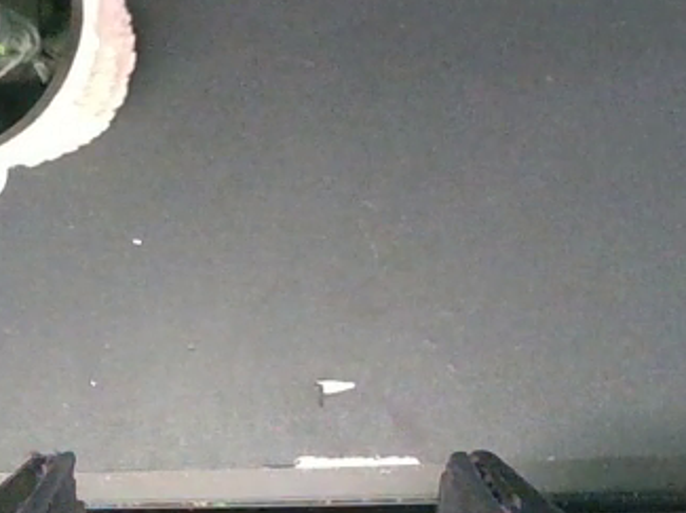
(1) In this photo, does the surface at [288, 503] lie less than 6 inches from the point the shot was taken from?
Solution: No.
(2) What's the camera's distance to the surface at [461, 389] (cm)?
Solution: About 31.4 centimeters.
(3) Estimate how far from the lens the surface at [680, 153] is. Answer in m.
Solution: About 0.303 meters.
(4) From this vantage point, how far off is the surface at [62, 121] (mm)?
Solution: About 271 millimeters.
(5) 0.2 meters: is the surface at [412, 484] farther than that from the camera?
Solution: Yes.
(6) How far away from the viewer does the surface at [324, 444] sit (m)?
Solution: About 0.321 meters.
